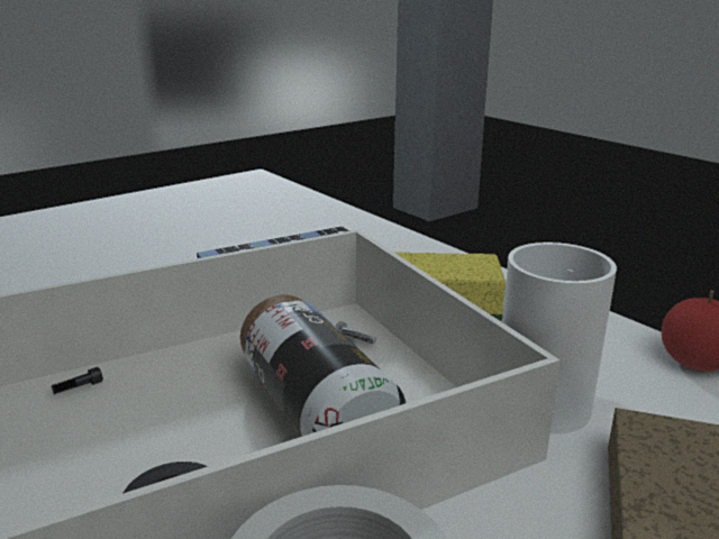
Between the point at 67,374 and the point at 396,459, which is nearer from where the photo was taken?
the point at 396,459

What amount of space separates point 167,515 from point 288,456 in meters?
0.06

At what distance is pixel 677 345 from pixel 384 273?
0.24 m

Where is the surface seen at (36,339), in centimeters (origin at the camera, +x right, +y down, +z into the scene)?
(-24.4, 5.3, 51.4)

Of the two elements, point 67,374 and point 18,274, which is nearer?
point 67,374

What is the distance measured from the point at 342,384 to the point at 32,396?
253 mm

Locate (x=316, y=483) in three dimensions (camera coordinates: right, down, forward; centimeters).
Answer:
(-2.2, 11.1, 35.3)

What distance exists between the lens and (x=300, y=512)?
33.2cm

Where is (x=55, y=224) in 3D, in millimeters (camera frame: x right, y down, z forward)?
(-383, -57, 856)

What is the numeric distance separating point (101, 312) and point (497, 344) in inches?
11.93

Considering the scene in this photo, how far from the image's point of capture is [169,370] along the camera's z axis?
1.757ft

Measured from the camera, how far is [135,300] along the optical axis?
54.0cm

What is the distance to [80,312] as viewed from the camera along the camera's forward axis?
1.714 ft

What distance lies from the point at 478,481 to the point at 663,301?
2.58m

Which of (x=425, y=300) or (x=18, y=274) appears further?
(x=18, y=274)

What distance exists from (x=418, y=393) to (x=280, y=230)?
1.262 feet

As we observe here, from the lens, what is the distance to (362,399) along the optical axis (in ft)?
1.32

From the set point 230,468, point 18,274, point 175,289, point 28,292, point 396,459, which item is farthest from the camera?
point 18,274

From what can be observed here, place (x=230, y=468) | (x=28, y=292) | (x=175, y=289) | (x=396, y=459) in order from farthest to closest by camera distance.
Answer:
(x=175, y=289), (x=28, y=292), (x=396, y=459), (x=230, y=468)

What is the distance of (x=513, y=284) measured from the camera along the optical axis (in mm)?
448

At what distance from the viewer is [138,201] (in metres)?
0.94

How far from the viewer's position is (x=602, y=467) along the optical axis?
435 mm

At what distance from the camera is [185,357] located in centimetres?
55.3
